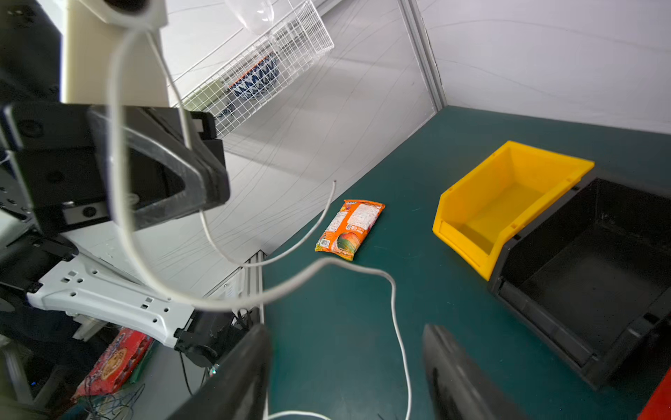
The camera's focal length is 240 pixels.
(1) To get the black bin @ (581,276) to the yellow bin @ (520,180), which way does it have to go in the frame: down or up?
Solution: up
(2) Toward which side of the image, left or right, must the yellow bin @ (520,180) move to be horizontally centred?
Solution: left
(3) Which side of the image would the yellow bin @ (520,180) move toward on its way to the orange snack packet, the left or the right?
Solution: left
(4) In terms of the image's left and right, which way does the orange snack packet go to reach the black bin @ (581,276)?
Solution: right
